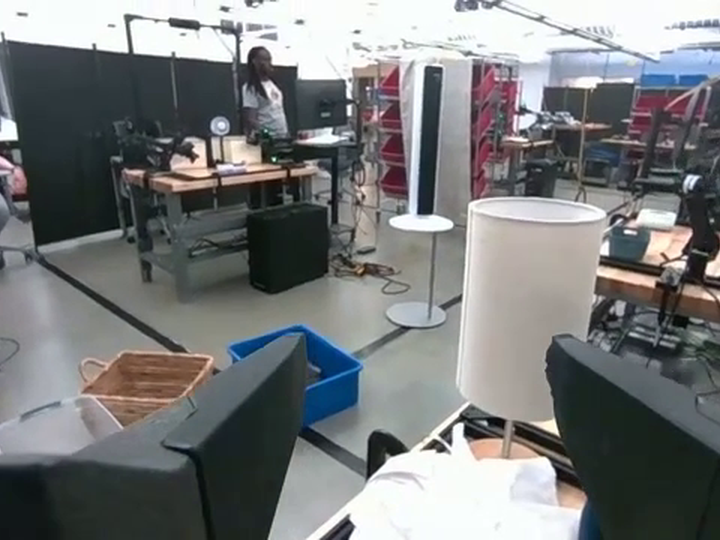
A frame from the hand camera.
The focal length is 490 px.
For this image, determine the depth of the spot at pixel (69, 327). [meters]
3.096
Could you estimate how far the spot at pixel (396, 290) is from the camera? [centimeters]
373.4
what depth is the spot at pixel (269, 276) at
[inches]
141.8
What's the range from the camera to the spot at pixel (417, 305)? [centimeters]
346.7
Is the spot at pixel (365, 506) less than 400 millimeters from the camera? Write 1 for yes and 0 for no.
0
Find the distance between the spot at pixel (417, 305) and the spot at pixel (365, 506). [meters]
2.914
